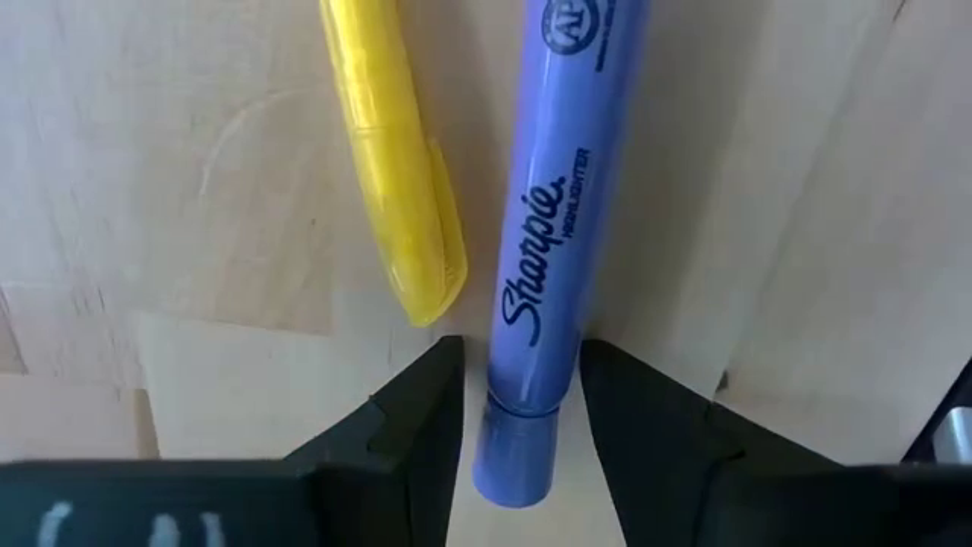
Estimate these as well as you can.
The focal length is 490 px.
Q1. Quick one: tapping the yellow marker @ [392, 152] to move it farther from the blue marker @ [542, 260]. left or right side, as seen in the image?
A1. right

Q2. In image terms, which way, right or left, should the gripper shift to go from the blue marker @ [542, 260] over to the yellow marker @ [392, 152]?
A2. left

